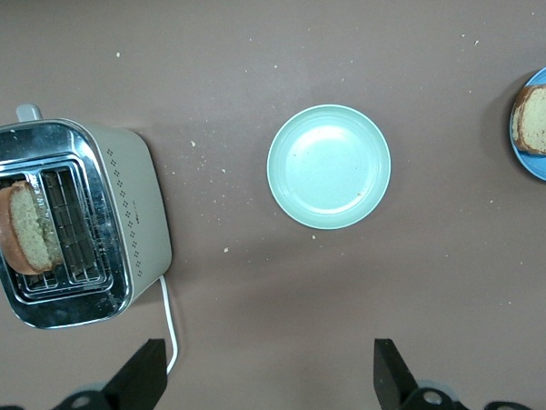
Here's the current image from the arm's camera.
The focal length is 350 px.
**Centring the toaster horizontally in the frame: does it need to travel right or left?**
right

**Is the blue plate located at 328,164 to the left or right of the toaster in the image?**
right

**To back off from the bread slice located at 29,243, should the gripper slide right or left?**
right

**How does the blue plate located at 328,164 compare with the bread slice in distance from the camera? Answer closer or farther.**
farther

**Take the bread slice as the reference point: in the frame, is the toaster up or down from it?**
up

